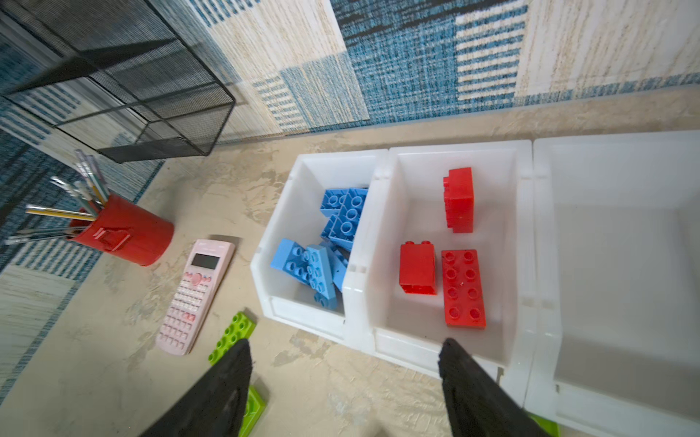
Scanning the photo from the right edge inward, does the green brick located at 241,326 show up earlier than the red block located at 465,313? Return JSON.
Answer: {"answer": "no"}
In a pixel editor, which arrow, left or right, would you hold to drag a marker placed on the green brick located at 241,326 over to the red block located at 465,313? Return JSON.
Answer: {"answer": "right"}
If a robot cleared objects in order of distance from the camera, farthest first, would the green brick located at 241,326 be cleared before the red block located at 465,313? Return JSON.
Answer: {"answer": "yes"}
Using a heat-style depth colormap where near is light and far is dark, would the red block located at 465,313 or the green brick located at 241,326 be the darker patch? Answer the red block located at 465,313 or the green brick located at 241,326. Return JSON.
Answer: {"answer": "the green brick"}
